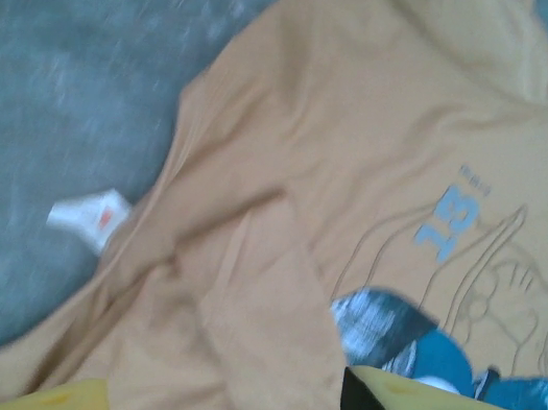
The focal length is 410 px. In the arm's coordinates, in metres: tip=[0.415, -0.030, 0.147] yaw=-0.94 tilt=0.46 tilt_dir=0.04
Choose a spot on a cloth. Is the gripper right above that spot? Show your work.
Cloth: pixel (363, 146)
Spot straight below the gripper: (161, 285)
Offset right in the picture ≈ 0.121 m
Offset up in the picture ≈ 0.076 m
Picture right, in the arm's axes = (cos(yaw), sin(yaw)) = (cos(-0.94), sin(-0.94)) = (0.590, -0.808)
Picture up, in the arm's axes = (-sin(yaw), cos(yaw)) = (0.808, 0.590)
Move = offset right * picture right + offset up * picture up = 0.121 * (0.590, -0.808) + 0.076 * (0.808, 0.590) = (0.133, -0.053) m
Target = tip + move = (0.415, -0.030) + (0.133, -0.053) = (0.548, -0.083) m
Distance to move = sqrt(0.133^2 + (-0.053)^2) = 0.143 m
Lined up (within 0.02 m)? 0.143 >= 0.02, so no
